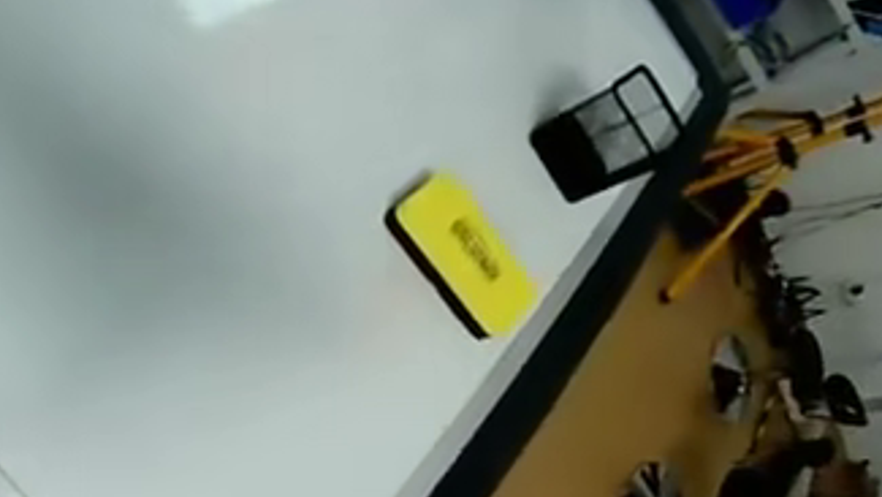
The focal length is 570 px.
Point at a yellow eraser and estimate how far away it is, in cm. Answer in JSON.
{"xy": [438, 224], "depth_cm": 35.7}
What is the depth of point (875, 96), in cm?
174.3
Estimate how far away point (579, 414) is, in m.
1.595
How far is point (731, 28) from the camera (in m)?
1.593
